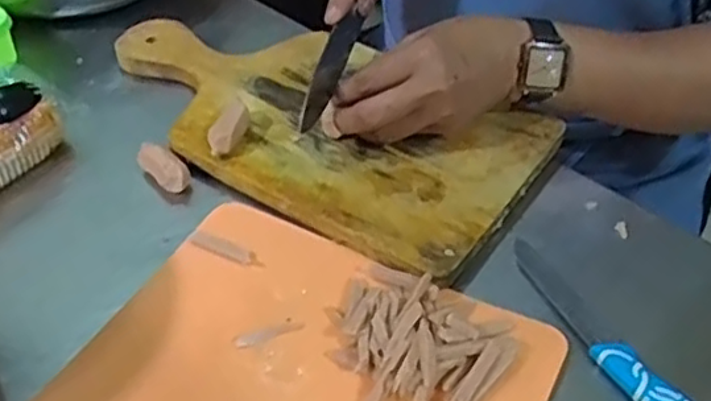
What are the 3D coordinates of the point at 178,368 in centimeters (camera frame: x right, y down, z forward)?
(-9.7, 9.3, 42.8)

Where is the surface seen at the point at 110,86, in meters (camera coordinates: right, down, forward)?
(-0.196, -0.091, 0.619)

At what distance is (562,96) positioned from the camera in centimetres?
54.1

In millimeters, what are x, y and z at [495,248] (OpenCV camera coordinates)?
(89, 31, 497)

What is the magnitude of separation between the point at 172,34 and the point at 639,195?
0.470m

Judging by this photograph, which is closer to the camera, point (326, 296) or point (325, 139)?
point (326, 296)

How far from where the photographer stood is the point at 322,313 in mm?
451

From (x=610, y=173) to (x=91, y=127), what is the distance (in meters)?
0.476

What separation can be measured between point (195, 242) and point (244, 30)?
26.2 centimetres

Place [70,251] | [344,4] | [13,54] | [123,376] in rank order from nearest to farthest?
[123,376] < [70,251] < [344,4] < [13,54]

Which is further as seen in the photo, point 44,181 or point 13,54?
point 13,54

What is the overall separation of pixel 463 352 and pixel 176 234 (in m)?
0.202

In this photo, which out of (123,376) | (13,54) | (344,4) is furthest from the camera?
(13,54)

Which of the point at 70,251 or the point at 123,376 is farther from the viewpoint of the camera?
the point at 70,251

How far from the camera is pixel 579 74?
52.7 cm

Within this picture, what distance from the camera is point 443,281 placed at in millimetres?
459

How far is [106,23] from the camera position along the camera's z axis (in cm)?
70.0

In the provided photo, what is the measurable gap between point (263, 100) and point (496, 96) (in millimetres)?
171

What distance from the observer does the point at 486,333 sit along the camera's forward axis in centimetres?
42.6

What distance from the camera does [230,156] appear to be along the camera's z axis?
53.2cm

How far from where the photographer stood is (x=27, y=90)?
535 mm

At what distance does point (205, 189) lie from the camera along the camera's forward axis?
0.532m

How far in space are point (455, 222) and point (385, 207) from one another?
0.045 meters
